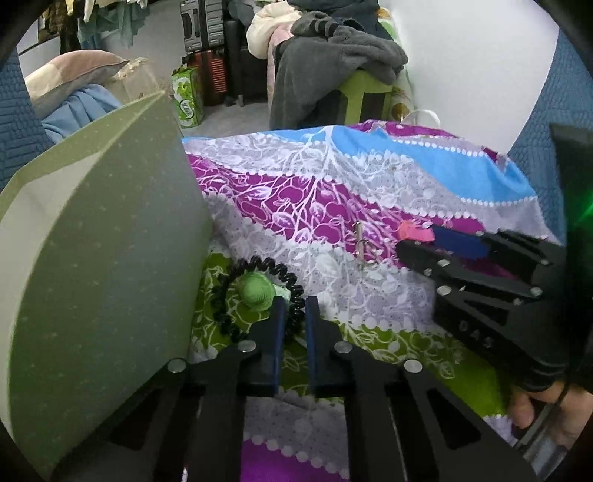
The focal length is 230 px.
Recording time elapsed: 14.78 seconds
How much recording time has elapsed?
The elapsed recording time is 14.78 seconds.
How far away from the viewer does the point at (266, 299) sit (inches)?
5.0 in.
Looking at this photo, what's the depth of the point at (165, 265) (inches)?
3.7 in.
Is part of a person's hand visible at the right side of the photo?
Yes, part of a hand can be seen at the lower right.
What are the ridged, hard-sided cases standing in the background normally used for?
Carrying belongings when travelling
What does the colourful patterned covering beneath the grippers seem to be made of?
It seems to be made of fabric.
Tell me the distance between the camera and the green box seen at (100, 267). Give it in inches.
2.0 in.
